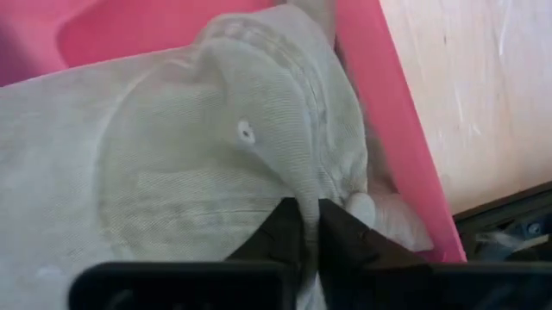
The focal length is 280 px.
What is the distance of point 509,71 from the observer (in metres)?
0.190

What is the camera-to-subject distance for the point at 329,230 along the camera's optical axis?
7.9 centimetres

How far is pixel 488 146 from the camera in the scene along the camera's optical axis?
0.209 m

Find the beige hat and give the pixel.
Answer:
(172,164)

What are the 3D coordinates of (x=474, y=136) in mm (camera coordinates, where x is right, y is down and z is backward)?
(146, -15, -206)

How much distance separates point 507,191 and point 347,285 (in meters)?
0.227

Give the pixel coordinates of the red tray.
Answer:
(405,164)

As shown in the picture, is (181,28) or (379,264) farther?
(181,28)

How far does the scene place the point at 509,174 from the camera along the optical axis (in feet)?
0.708

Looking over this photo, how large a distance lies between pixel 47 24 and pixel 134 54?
0.058m

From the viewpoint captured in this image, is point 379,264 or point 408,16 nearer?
point 379,264

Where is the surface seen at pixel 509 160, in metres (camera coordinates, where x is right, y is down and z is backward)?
(0.176, 0.003, -0.212)

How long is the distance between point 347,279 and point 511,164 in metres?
0.220

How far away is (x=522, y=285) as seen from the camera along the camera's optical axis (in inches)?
1.43

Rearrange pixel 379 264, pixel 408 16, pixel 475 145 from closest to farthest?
pixel 379 264 → pixel 408 16 → pixel 475 145

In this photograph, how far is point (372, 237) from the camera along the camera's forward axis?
0.071m

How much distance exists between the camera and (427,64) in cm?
19.0

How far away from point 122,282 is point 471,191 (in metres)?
0.255

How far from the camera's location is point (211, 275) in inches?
1.40
